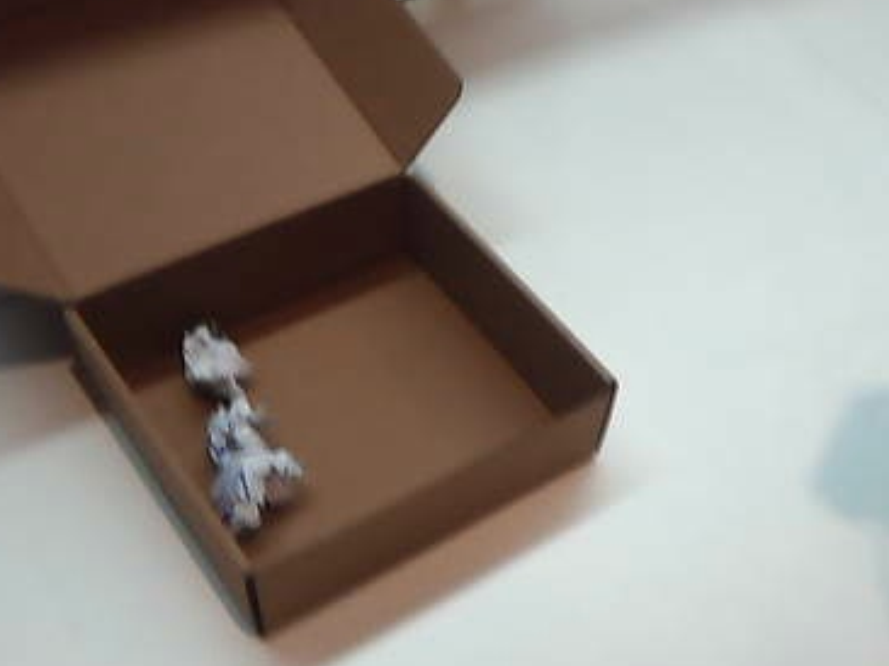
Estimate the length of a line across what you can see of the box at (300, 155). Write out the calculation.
Physical span ≈ 24.9 cm
Opposite edges: (47, 296), (451, 73)
Span in pixels = √((451 − 47)² + (296 − 73)²) = 461 px
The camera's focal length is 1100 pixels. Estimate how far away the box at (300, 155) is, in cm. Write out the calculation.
Distance from the camera = focal length × physical span ÷ span in pixels = 1100 × 24.9 ÷ 461 = 59.4 cm
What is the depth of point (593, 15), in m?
0.829
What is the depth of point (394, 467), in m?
0.581
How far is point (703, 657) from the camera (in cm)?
53.3
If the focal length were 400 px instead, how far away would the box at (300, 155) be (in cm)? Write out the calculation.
Distance from the camera = focal length × physical span ÷ span in pixels = 400 × 24.9 ÷ 461 = 21.6 cm
